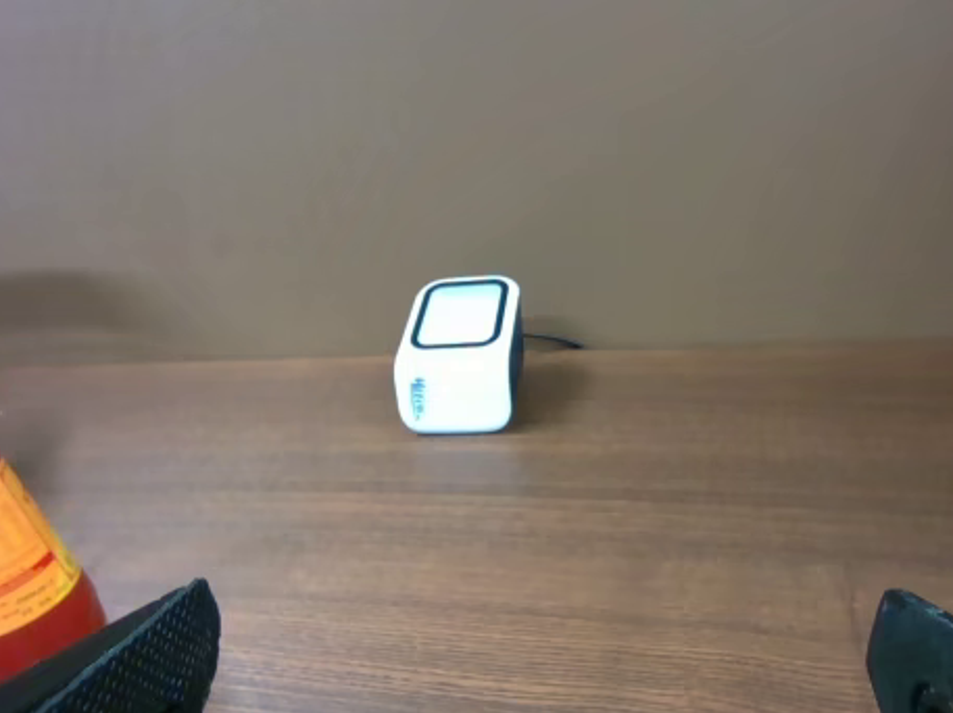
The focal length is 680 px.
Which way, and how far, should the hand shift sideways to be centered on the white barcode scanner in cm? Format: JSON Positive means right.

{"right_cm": -6.6}

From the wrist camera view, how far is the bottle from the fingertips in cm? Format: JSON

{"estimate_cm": 32.4}

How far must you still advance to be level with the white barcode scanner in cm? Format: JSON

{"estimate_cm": 39.9}

